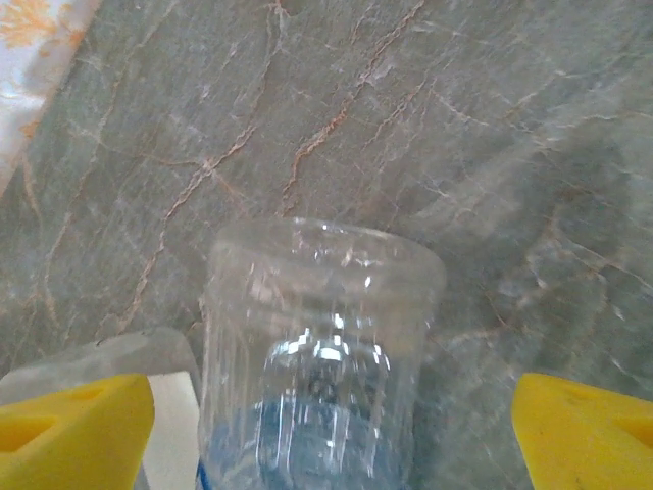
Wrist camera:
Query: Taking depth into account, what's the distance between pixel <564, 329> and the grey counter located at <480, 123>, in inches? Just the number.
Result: 2.6
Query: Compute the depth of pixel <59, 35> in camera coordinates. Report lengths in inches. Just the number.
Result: 8.0
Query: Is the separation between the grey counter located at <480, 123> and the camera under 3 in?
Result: no
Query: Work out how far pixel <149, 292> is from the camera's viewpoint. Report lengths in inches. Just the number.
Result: 8.0
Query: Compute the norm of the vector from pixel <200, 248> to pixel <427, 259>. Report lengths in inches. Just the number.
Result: 4.1
